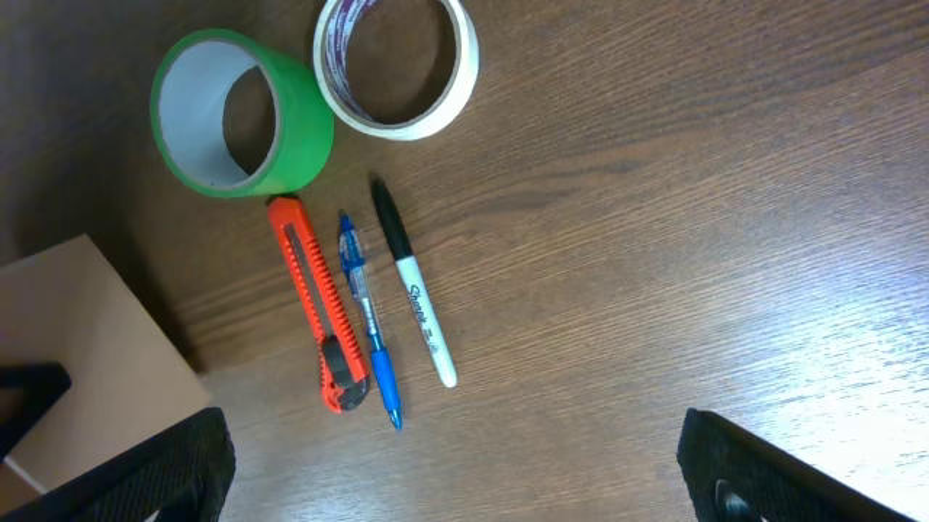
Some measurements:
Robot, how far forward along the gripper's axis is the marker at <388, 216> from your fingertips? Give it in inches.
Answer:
7.9
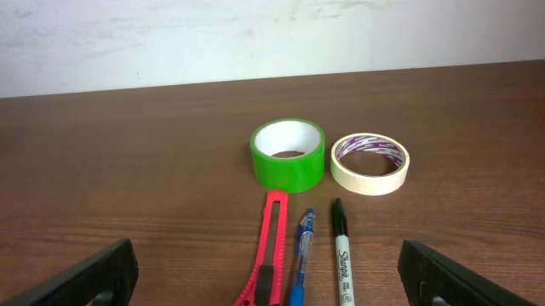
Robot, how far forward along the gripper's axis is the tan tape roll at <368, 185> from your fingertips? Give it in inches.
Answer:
7.6
